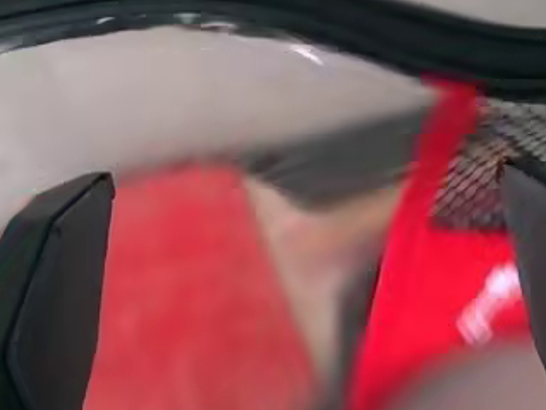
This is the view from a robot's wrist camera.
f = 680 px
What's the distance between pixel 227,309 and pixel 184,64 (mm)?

178 mm

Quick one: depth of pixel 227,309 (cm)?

27.9 cm

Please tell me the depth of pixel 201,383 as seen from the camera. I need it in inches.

10.2 in

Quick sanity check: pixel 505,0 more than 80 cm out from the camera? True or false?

false

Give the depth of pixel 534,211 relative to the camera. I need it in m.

0.110 m

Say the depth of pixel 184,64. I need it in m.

0.399 m

